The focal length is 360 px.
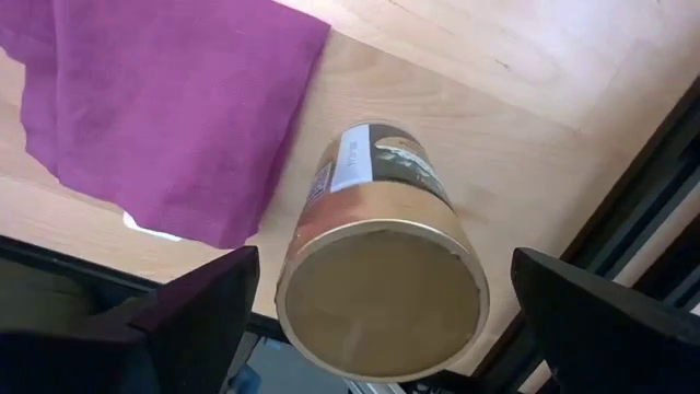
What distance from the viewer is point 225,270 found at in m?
0.085

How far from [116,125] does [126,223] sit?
0.228 feet

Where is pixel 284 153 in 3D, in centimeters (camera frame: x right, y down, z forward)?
(-3.7, -2.5, 19.4)

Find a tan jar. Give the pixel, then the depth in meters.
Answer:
(377, 258), 0.090 meters

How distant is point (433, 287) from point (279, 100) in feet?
0.364

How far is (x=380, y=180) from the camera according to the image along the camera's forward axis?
10.6 cm

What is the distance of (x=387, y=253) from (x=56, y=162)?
0.184m

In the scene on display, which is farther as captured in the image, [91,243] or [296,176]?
[91,243]

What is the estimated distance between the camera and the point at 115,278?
0.237m

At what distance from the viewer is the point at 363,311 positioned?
98 mm

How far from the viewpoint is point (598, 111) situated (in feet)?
0.587

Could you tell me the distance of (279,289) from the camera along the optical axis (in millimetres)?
93

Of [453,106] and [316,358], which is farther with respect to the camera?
[453,106]

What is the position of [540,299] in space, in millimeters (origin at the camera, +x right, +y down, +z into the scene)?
(49, 26, 91)

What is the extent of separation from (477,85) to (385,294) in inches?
5.00

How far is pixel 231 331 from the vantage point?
0.088 meters

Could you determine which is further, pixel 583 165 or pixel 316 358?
pixel 583 165

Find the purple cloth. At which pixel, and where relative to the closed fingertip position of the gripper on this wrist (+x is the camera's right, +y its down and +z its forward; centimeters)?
(164,104), offset (-9.2, -6.0, 4.4)

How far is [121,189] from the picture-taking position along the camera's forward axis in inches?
6.59
